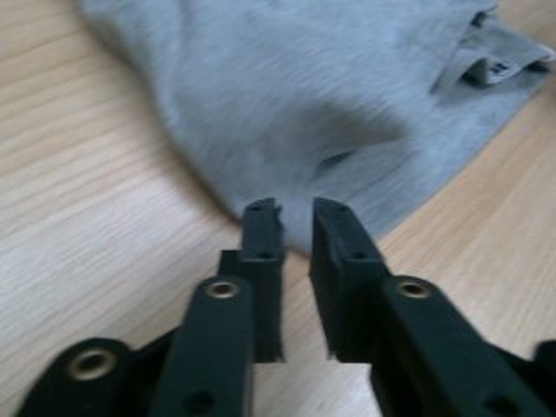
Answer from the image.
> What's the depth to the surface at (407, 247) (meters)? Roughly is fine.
0.15 meters or so.
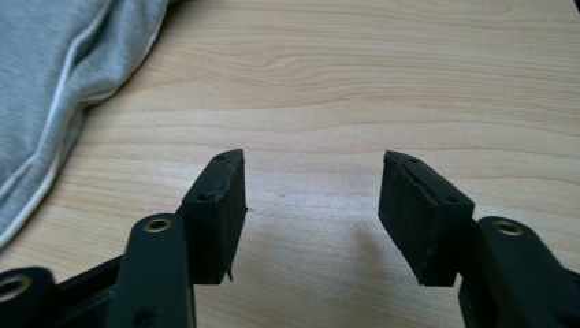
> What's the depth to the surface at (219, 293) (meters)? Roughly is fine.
0.11 meters or so.
